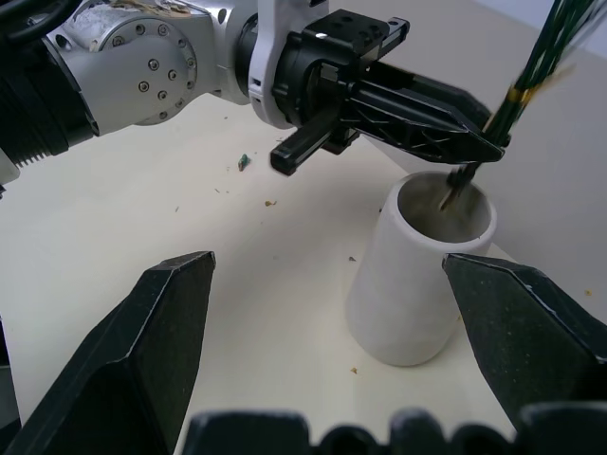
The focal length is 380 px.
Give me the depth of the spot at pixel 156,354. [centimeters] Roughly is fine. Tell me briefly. The spot at pixel 156,354 appears at a camera distance of 7 cm.
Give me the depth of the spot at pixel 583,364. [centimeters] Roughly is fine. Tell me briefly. The spot at pixel 583,364 appears at a camera distance of 6 cm.
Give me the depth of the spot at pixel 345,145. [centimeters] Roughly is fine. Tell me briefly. The spot at pixel 345,145 appears at a camera distance of 22 cm.
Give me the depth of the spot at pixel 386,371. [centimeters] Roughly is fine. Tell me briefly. The spot at pixel 386,371 appears at a camera distance of 29 cm.
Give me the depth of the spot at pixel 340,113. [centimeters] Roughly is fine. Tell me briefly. The spot at pixel 340,113 appears at a camera distance of 19 cm.
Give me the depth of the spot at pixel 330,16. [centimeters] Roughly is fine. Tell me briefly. The spot at pixel 330,16 appears at a camera distance of 19 cm.
